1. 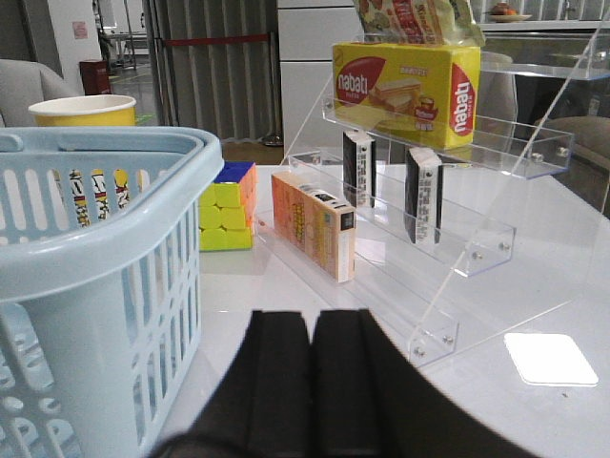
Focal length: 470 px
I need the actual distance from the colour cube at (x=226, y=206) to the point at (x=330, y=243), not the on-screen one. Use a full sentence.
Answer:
The estimated distance from the point at (x=330, y=243) to the colour cube at (x=226, y=206) is 14.1 cm.
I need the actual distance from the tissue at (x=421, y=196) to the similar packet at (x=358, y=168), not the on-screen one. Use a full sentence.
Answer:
The Euclidean distance from the tissue at (x=421, y=196) to the similar packet at (x=358, y=168) measures 9.8 cm.
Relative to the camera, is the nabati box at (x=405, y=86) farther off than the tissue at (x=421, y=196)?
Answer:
Yes.
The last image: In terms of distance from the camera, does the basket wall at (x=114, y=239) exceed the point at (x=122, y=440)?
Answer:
No.
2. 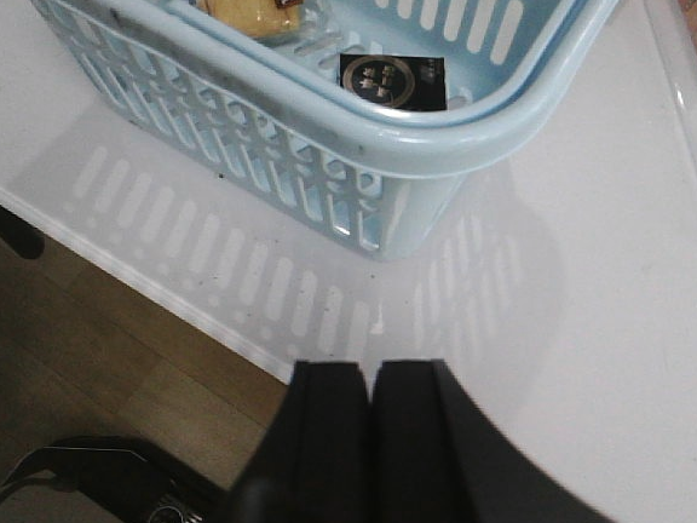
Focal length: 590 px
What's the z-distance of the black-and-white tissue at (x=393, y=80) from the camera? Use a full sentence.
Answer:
The black-and-white tissue at (x=393, y=80) is at a depth of 40.2 cm.
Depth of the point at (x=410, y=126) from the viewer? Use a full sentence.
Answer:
In camera coordinates, the point at (x=410, y=126) has a depth of 20.4 cm.
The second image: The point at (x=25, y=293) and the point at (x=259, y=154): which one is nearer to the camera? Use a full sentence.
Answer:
For the point at (x=25, y=293) versus the point at (x=259, y=154), closer to the camera is the point at (x=259, y=154).
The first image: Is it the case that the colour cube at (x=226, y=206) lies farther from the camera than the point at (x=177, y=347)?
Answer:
Yes.
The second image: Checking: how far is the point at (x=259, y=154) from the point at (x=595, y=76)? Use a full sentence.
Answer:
The distance from the point at (x=259, y=154) to the point at (x=595, y=76) is 28.1 cm.
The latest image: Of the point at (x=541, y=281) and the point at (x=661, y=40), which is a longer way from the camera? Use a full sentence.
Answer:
Checking the point at (x=541, y=281) against the point at (x=661, y=40), the farther from the camera turns out to be the point at (x=661, y=40).
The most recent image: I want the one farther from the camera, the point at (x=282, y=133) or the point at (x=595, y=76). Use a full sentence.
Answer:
Measured from the camera, the farther of the point at (x=282, y=133) and the point at (x=595, y=76) is the point at (x=595, y=76).
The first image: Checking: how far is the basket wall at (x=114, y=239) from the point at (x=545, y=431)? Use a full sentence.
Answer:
The distance from the basket wall at (x=114, y=239) to the point at (x=545, y=431) is 30.7 cm.
